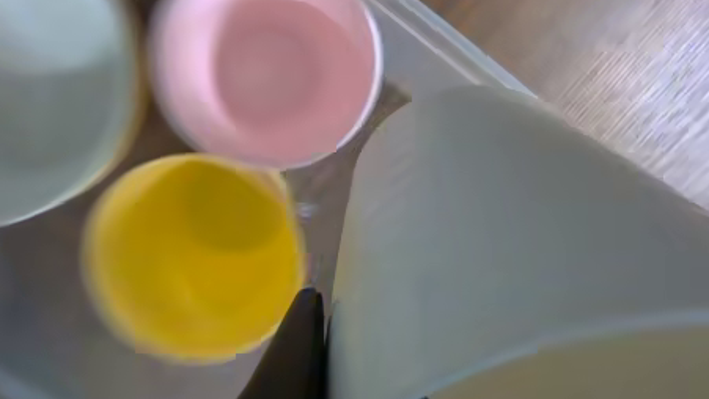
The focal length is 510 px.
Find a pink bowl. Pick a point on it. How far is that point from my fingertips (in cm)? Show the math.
Where the fingertips would meet: at (334, 315), depth ~ 9.5 cm
Pink bowl: at (253, 112), depth ~ 18.8 cm
Forward = object depth - fingertip depth = 18.8 - 9.5 = 9.3 cm
Right of the fingertips ~ -3.1 cm
Down from the fingertips ~ -4.2 cm
Straight-line distance = sqrt(forward**2 + right**2 + down**2) = sqrt(9.3**2 + (-3.1)**2 + (-4.2)**2) = 10.7 cm
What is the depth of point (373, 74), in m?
0.182
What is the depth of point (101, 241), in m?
0.195
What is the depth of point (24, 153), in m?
0.231
